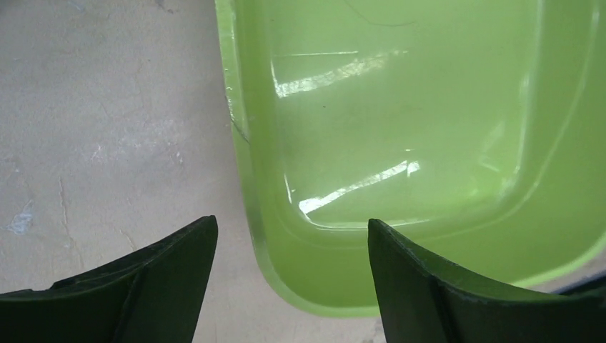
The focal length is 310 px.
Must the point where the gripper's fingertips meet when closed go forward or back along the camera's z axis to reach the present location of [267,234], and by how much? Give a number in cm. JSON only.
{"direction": "forward", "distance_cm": 4.0}

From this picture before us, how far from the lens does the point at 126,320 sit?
0.074 m

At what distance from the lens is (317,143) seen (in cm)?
25.3

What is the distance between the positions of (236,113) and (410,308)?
0.401ft

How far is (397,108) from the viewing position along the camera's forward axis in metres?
0.259

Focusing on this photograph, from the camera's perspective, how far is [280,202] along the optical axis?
0.256 m

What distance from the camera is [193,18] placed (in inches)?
8.59

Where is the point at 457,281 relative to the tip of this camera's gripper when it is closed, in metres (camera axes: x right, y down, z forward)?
(0.044, 0.002, -0.073)

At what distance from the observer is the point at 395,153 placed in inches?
10.54

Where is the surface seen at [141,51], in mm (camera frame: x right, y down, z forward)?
(-118, -87, 218)

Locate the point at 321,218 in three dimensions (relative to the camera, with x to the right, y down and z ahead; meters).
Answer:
(0.012, 0.040, 0.268)

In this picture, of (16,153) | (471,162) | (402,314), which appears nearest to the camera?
(402,314)

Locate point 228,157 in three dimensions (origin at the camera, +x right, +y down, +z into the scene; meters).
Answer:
(-0.062, -0.012, 0.244)

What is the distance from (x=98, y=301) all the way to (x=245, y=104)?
0.120 metres

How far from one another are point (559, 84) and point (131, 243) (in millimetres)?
379

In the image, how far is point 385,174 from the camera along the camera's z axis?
0.886ft

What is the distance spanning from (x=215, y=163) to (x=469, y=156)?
0.739 feet

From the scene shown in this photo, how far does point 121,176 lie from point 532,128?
353mm

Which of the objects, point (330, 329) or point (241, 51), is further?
point (330, 329)

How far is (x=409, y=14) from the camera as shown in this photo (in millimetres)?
244

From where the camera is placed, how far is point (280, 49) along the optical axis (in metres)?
0.233

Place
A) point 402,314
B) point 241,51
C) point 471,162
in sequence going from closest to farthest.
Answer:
point 402,314 < point 241,51 < point 471,162

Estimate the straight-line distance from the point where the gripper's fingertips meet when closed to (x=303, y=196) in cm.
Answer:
11.3

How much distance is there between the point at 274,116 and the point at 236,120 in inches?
3.20

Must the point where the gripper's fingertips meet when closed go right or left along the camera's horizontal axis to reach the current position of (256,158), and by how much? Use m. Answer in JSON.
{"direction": "left", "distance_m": 0.022}

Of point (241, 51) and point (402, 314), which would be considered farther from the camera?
point (241, 51)
